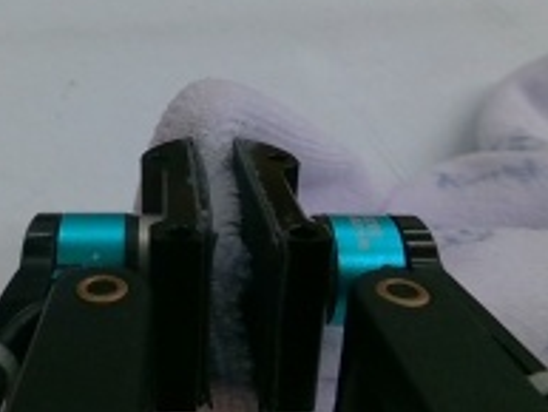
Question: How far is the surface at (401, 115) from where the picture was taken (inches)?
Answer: 10.2

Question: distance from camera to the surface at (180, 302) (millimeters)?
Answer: 79

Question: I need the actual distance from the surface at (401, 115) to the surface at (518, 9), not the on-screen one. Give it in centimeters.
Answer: 14.1

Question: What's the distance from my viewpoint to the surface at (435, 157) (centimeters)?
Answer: 24.6

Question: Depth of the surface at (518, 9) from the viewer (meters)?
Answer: 0.353

